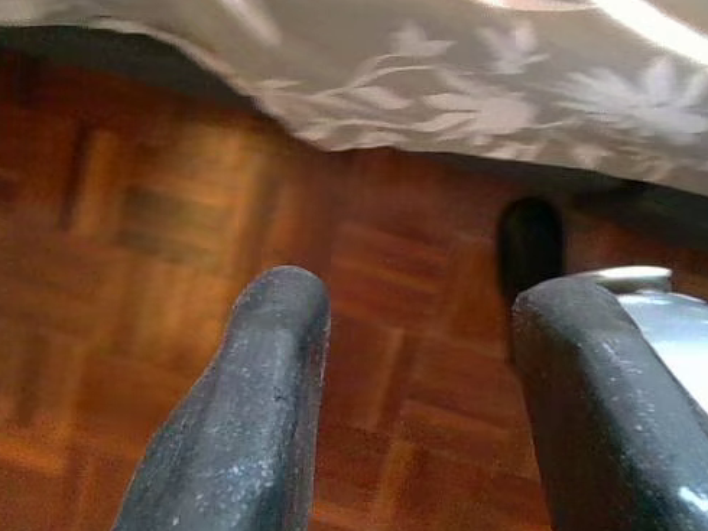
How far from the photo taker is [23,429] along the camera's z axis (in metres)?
0.77

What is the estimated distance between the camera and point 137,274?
0.72 meters

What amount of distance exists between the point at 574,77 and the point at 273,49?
140 mm

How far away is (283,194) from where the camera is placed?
67.4 cm

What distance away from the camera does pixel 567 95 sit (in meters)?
0.27

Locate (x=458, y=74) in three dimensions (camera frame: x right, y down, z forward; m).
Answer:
(0.050, -0.091, 0.275)

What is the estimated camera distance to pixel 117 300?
2.380 feet

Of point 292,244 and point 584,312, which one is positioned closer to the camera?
point 584,312

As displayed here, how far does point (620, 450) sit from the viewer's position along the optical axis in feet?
0.20

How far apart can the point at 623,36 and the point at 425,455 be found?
570mm

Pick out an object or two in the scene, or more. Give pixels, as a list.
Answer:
- parquet floor (133, 244)

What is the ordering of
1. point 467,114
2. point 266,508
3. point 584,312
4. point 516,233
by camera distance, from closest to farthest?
point 266,508 → point 584,312 → point 467,114 → point 516,233

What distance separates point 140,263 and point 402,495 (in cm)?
42.5

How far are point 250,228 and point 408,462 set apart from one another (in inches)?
13.30

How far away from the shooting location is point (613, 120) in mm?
281

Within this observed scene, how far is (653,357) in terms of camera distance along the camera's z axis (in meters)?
0.07

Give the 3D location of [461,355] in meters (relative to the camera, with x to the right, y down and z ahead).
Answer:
(0.126, 0.107, 0.680)
